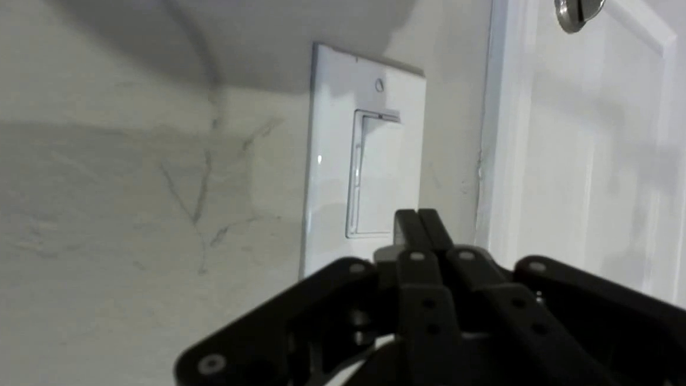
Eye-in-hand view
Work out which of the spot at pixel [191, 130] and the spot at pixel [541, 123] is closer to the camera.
spot at pixel [191, 130]

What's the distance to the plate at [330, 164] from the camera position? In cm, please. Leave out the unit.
21.7

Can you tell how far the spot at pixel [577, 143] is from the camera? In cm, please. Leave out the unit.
43.5

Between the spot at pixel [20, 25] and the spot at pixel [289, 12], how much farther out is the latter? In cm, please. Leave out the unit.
6.1

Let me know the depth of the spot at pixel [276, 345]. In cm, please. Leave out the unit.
9.0

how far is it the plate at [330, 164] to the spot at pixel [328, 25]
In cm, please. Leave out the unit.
6.9

